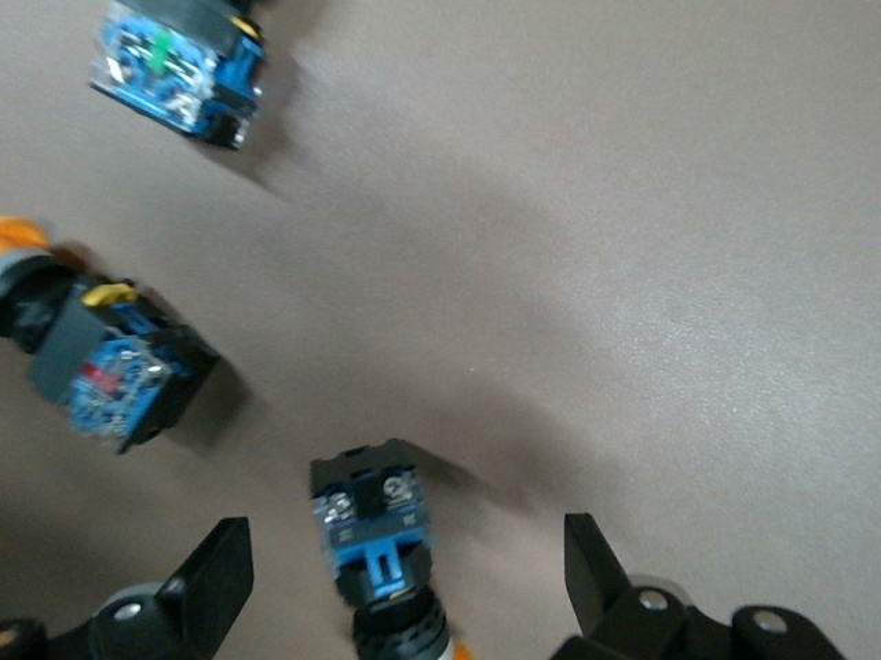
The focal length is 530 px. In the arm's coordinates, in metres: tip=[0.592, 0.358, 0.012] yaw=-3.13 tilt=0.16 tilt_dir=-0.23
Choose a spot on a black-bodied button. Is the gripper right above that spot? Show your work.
Black-bodied button: at (373, 530)
Where the gripper would land: (408, 525)
Error right in the image ~ -0.006 m
Error up in the image ~ 0.007 m
Image right, in the arm's axes = (cos(yaw), sin(yaw)) = (cos(-3.13), sin(-3.13)) = (-1.000, -0.012)
Image up, in the arm's axes = (-sin(yaw), cos(yaw)) = (0.012, -1.000)
Move = error right * image right + error up * image up = -0.006 * (-1.000, -0.012) + 0.007 * (0.012, -1.000) = (0.006, -0.007) m
Target = tip + move = (0.592, 0.358) + (0.006, -0.007) = (0.598, 0.351) m
Distance to move = sqrt(0.006**2 + (-0.007)**2) = 0.009 m
Lined up (within 0.02 m)? 0.009 < 0.02, so yes
